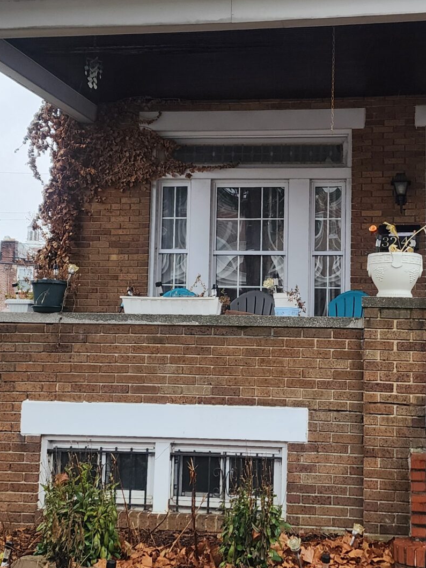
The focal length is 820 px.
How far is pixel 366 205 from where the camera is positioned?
8.53m

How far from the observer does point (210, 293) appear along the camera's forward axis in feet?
28.9

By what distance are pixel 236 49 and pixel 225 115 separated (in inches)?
62.3

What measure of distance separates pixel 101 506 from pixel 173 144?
4.93 metres

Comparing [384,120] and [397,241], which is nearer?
[397,241]

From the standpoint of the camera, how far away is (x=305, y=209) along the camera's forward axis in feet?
29.0

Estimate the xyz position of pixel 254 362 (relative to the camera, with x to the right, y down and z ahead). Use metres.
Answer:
(0.30, 0.55, 5.84)

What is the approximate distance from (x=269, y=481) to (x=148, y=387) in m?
1.10

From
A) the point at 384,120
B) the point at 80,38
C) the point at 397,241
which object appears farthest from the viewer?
the point at 384,120

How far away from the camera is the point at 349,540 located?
540cm

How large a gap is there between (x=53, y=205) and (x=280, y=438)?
14.8 feet

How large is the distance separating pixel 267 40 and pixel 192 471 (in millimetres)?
3719

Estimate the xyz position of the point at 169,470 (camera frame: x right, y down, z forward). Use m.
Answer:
(-0.31, 1.33, 5.98)

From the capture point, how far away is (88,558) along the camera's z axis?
4927mm

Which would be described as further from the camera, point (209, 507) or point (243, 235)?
point (243, 235)

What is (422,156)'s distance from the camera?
8440 mm

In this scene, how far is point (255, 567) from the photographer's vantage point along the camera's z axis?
16.1 ft

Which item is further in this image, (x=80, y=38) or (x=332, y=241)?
(x=332, y=241)

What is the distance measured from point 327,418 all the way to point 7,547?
2287 millimetres

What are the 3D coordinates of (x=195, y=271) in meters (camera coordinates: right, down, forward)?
(-0.19, -0.14, 8.98)

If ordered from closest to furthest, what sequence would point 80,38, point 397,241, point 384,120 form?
point 397,241 < point 80,38 < point 384,120

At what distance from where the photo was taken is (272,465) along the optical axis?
5849mm

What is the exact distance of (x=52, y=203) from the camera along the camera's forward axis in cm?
915
